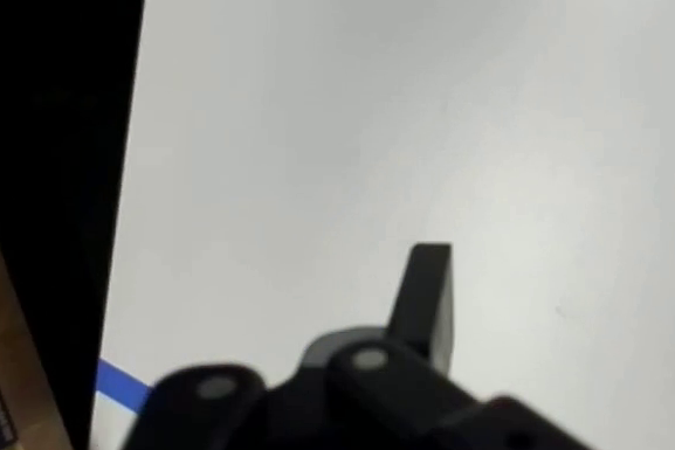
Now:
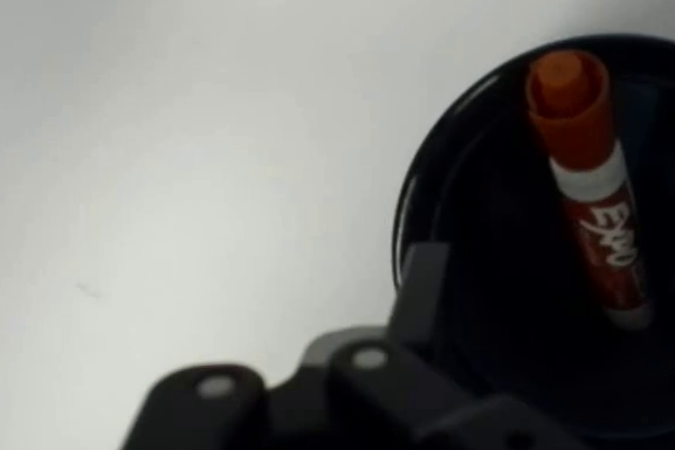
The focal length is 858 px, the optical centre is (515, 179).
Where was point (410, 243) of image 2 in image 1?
out of view
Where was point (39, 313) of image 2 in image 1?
[528, 331]
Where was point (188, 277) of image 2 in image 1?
[637, 310]
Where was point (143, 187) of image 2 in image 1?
[603, 242]
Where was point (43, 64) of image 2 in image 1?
[532, 152]
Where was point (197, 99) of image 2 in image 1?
[644, 176]
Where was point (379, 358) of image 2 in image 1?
on the gripper
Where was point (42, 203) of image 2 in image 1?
[531, 252]
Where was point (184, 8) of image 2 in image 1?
[635, 108]
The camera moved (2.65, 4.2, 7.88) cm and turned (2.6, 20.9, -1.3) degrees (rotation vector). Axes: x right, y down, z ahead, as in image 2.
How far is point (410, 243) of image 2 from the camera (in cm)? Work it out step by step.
In image 1: out of view, so can't triangulate
Estimated depth ~ 20.3 cm
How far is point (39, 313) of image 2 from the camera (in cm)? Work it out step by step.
In image 1: (528, 331)
Lens distortion: small
Without the rotation = (528, 331) rotated by (-2.6, -20.9, 1.3) degrees = (196, 380)
Disparity in x = 196 - 39 = 157 px
Pixels from centre = 196 - 515 = -319 px
Depth = (focal length * move right - pixels from centre * move ahead) / disparity = (858 * 2.65 - (-319) * 7.88) / 157 = (2273.7 - (-2513.72)) / 157 = 4787.42 / 157 = 30.5 cm
